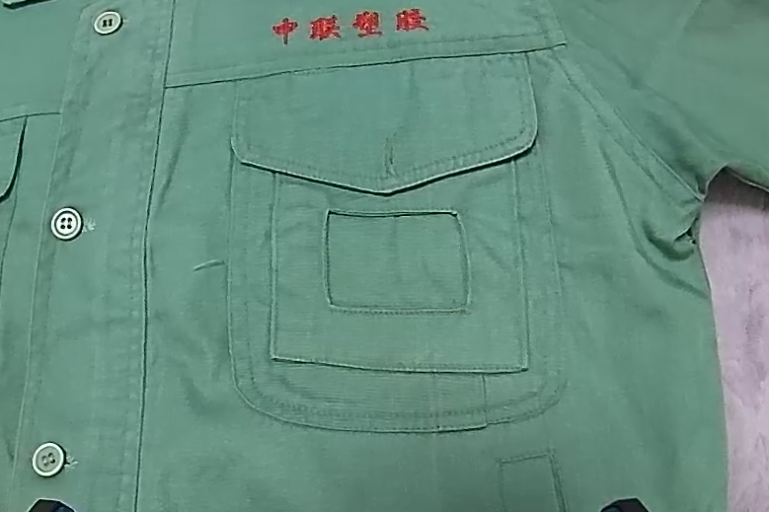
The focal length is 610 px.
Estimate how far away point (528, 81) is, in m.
0.240
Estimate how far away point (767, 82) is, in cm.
22.3
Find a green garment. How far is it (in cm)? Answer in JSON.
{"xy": [254, 201], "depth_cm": 25.4}
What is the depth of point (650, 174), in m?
0.228
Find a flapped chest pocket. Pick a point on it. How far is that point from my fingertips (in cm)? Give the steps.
Where the fingertips would meet: pixel (337, 501), depth ≈ 12.9 cm
Flapped chest pocket: pixel (391, 233), depth ≈ 24.5 cm
Ahead = object depth - fingertip depth = 24.5 - 12.9 = 11.6 cm
Right of the fingertips ≈ 2.3 cm
Down from the fingertips ≈ -7.7 cm
Straight-line distance = √(ahead² + right² + down²) = √(11.6² + 2.3² + (-7.7)²) = 14.1 cm
